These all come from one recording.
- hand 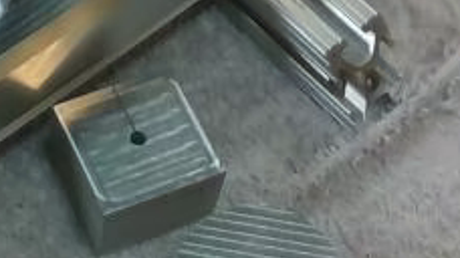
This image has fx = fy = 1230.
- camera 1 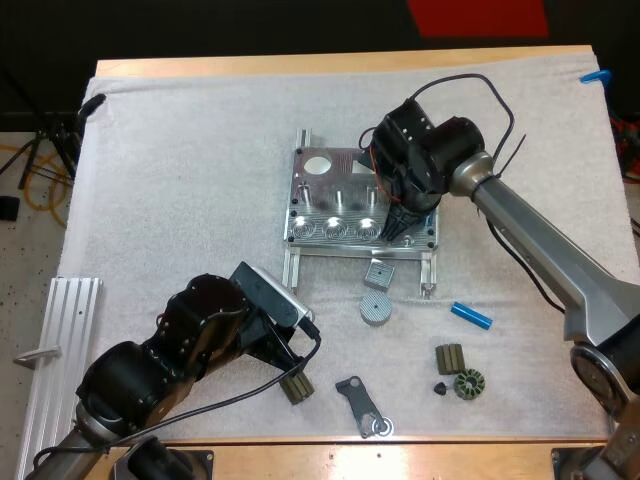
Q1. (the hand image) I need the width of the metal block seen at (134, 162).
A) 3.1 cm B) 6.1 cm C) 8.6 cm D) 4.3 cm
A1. D

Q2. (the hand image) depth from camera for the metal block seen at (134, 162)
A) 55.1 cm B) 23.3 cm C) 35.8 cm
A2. C

